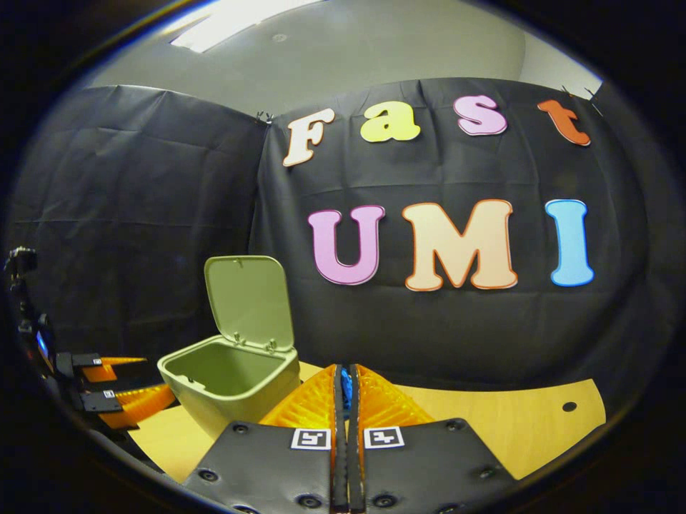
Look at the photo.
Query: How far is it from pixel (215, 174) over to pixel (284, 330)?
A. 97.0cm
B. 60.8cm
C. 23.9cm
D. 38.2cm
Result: A.
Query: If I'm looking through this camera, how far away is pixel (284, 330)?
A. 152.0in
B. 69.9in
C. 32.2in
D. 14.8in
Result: D.
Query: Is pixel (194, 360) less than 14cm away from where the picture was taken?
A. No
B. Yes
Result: A.
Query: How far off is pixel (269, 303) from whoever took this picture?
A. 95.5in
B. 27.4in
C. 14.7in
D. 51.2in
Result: C.
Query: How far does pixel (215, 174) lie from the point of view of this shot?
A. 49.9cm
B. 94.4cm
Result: B.
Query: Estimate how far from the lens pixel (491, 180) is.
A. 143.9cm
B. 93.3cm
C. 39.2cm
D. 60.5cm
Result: D.
